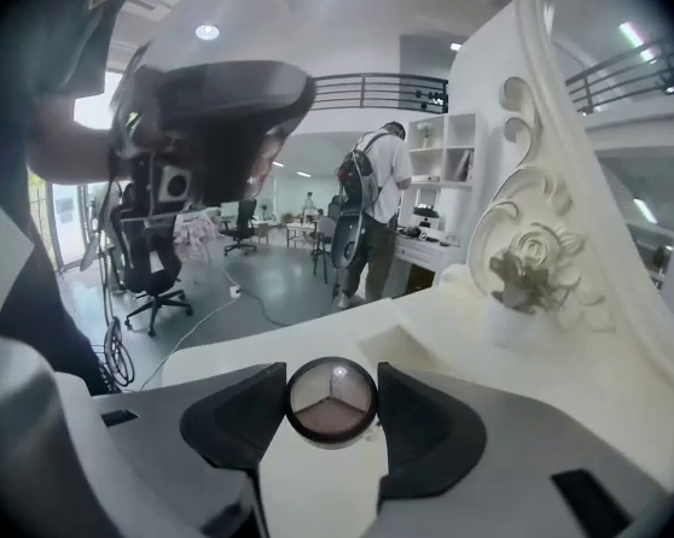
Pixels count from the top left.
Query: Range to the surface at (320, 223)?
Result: 2.45 m.
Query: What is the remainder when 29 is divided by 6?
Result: The remainder is 5.
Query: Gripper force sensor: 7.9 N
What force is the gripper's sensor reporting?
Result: The gripper's sensor is reporting a force of 7.9 N.
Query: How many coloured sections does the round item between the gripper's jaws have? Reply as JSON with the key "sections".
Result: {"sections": 3}
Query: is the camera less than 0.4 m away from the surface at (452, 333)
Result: Yes.
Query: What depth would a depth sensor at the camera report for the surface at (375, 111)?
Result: 2.60 m.
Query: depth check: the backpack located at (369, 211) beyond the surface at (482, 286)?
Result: Yes.
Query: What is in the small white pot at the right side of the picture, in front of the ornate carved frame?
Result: A small plant
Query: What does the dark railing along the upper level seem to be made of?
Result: Metal
